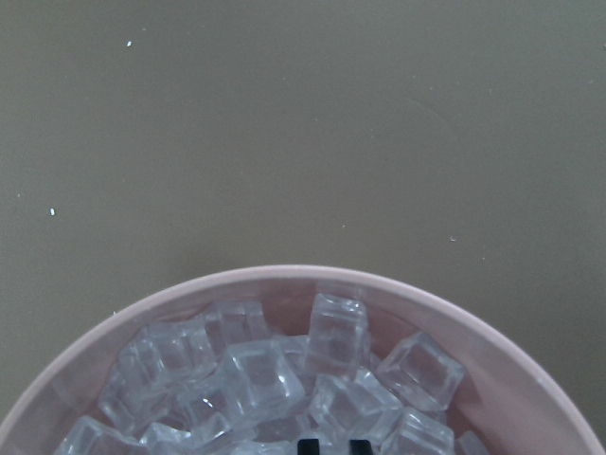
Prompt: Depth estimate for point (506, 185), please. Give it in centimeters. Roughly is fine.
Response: around 22 cm

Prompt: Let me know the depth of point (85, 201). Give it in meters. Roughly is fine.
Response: around 0.23 m

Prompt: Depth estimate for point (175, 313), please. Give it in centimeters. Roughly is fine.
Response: around 15 cm

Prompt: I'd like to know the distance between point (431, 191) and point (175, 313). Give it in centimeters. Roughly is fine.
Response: around 14 cm

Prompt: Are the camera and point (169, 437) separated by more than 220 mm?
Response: no

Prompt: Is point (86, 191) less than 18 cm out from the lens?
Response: no

